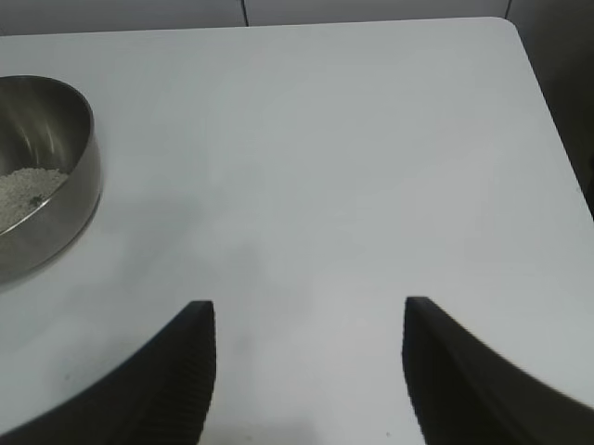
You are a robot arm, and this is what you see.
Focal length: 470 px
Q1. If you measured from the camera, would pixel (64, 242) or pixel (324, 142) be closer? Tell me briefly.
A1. Looks like pixel (64, 242).

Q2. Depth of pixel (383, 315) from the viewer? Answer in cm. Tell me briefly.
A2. Somewhere near 34.2 cm.

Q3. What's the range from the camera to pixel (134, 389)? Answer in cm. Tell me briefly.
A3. Depth: 7.9 cm.

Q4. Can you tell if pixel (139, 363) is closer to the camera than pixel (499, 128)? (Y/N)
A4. Y.

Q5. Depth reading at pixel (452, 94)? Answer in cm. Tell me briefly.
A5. Estimated at 50.9 cm.

